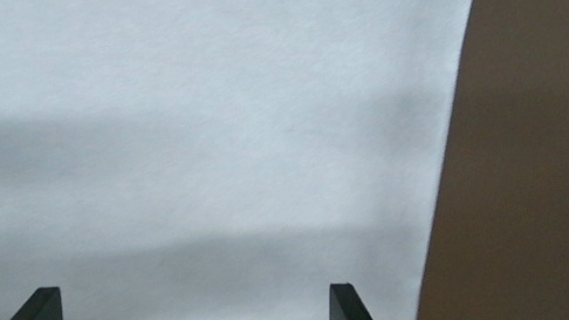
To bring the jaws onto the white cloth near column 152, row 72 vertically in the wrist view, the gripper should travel 7.9 cm up.
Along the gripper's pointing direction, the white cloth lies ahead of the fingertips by 6.6 cm.
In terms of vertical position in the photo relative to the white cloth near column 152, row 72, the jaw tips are further down.
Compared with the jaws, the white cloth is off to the left.
